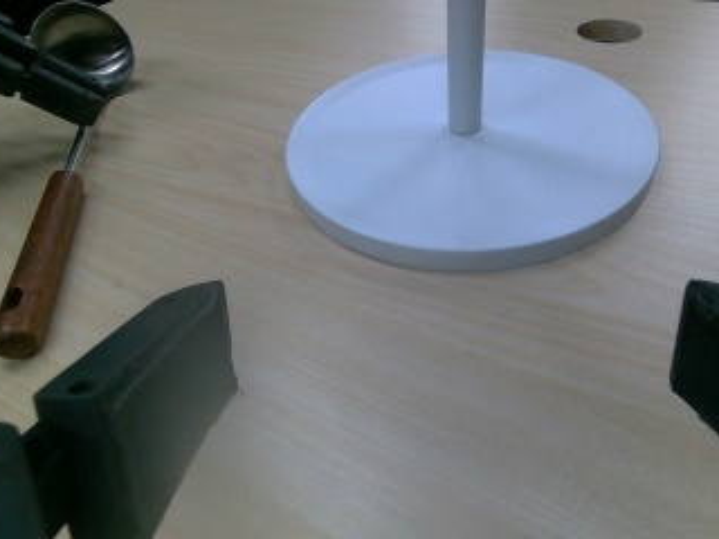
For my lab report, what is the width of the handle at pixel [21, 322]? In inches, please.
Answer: 0.8 in.
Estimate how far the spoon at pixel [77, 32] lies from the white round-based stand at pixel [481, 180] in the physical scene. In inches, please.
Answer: 13.7 in.
